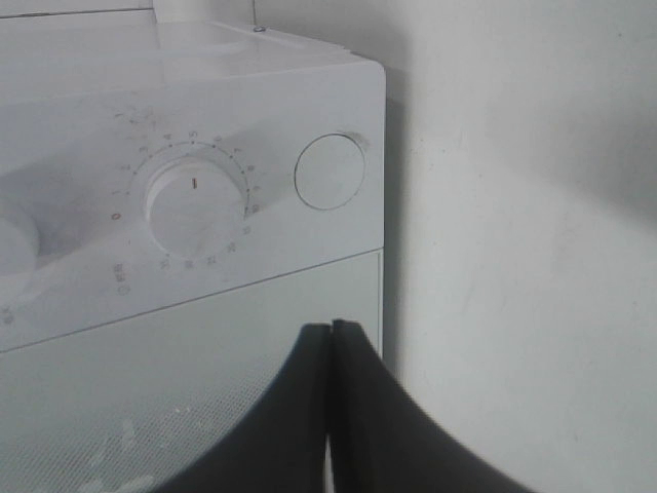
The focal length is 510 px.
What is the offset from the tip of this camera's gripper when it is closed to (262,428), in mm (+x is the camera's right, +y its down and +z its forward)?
(-10, -2, -46)

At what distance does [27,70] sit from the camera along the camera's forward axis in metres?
0.23

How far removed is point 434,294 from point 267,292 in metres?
0.08

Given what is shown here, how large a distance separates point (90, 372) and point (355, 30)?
21.5cm

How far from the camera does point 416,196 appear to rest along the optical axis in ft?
0.83

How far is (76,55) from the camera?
10.72 inches

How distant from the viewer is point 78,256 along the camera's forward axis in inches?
7.91

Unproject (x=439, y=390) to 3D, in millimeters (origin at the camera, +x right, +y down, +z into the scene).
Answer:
(58, 85, 268)

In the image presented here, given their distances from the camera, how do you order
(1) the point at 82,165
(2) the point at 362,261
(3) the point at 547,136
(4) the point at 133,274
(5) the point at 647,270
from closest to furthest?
(5) the point at 647,270 < (3) the point at 547,136 < (1) the point at 82,165 < (4) the point at 133,274 < (2) the point at 362,261

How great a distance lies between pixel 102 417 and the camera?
0.766 feet

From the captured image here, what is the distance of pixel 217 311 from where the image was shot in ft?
0.78

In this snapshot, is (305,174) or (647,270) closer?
(647,270)

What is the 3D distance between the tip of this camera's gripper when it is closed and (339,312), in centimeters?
14.8

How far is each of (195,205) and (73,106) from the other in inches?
2.10

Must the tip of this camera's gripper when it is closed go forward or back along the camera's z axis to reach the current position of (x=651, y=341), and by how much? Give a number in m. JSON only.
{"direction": "forward", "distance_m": 0.027}

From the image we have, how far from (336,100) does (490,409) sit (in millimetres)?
152

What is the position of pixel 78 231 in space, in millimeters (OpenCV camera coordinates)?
(-95, 2, 197)

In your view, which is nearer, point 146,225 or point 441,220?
point 146,225

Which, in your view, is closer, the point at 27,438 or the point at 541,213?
the point at 541,213

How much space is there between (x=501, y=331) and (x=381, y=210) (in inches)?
3.14

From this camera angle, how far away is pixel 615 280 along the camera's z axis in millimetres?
155

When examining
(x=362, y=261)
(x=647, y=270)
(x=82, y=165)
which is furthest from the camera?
(x=362, y=261)

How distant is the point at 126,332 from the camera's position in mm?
222

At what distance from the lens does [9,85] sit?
192 mm

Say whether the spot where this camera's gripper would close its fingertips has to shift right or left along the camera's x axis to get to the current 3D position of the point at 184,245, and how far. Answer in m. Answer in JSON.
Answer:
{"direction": "left", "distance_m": 0.056}

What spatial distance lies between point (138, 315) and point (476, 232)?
0.15 metres

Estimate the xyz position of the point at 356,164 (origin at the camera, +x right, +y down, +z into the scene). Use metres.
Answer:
(0.013, -0.029, 0.237)
